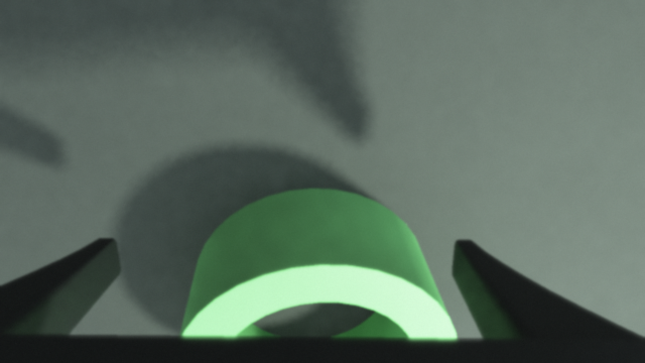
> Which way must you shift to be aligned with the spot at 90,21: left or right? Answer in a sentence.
Aligning the TCP with the spot at 90,21 requires a shift to the left.
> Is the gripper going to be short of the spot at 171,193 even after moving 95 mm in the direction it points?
no
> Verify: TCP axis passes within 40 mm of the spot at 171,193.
no
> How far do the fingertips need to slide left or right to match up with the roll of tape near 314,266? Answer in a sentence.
The arm's lateral step to align the jaws with the roll of tape near 314,266 is 10 mm right.
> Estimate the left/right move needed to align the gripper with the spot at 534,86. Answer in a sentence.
To line the gripper up with the spot at 534,86, it needs to move 93 mm right.
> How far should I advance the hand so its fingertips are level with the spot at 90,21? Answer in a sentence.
Measured along the approach axis, the fingertips are short of the spot at 90,21 by 25 mm.
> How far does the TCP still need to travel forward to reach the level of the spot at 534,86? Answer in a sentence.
Measured along the approach axis, the fingertips are short of the spot at 534,86 by 46 mm.
